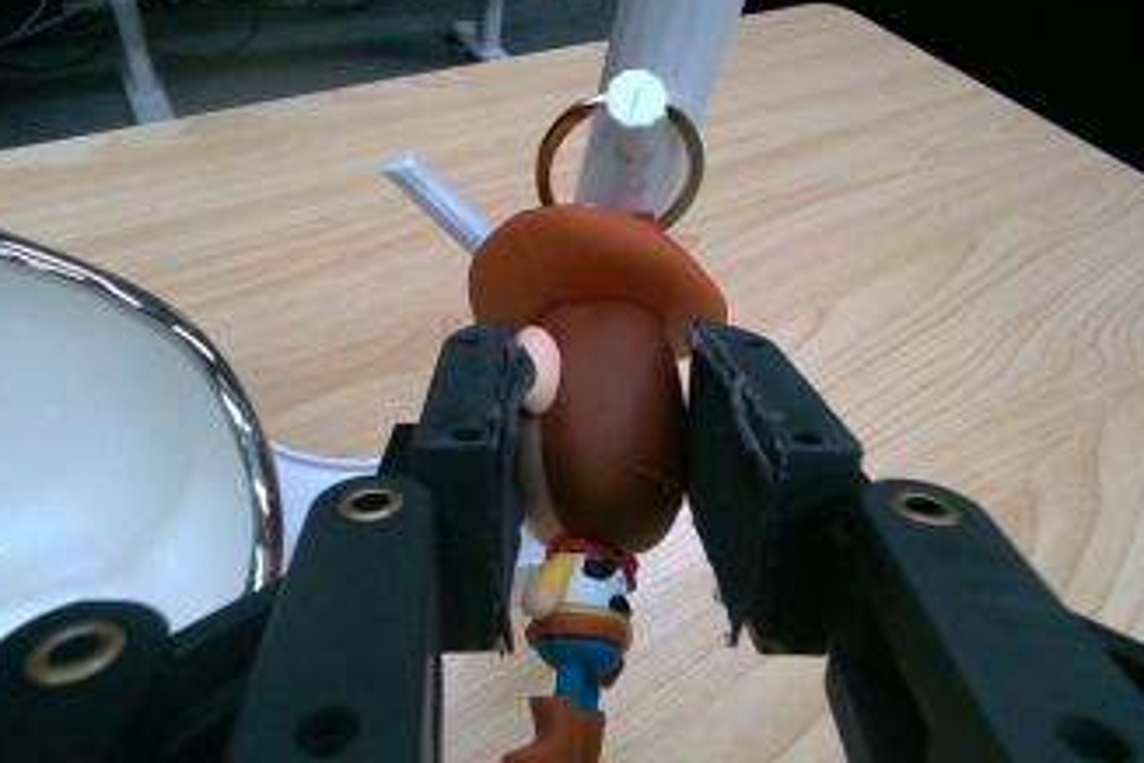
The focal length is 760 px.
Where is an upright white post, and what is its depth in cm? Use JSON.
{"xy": [687, 1], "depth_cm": 11.6}
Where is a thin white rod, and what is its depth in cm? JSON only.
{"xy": [442, 208], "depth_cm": 16.6}
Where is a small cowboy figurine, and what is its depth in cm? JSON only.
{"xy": [599, 432], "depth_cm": 9.7}
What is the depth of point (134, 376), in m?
0.163
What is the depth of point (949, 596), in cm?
5.7
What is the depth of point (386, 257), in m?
0.308
